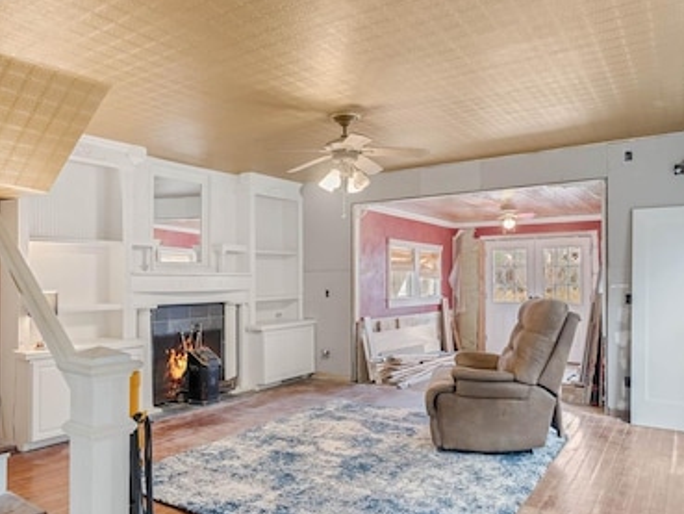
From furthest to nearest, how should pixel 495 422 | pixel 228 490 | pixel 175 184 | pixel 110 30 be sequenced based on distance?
1. pixel 175 184
2. pixel 495 422
3. pixel 228 490
4. pixel 110 30

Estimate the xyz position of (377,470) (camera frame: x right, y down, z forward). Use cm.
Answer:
(22, 145, 382)

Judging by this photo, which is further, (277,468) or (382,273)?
(382,273)

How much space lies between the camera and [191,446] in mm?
4257

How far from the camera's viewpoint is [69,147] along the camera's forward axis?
147 inches

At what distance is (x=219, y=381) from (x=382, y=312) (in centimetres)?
305

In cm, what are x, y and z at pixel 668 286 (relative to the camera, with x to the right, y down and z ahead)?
(282, 27, 524)

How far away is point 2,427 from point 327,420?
274 cm

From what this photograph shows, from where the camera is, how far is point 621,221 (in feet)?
18.2

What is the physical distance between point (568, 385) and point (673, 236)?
208 cm

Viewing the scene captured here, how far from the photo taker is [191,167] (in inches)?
237

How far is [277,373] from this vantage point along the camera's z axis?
6.65 meters

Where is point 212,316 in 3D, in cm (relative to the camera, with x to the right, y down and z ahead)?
(-148, 67, 617)

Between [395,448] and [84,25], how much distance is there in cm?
352

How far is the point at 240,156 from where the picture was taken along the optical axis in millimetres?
5726

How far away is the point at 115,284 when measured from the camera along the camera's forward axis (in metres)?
5.05

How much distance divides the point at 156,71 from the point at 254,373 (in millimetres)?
3958

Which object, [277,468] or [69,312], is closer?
[277,468]

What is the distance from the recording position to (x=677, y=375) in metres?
5.17

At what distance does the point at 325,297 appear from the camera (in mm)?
7286

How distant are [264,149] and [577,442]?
374 cm

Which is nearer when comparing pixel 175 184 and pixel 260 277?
pixel 175 184

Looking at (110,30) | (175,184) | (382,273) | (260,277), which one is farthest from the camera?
(382,273)
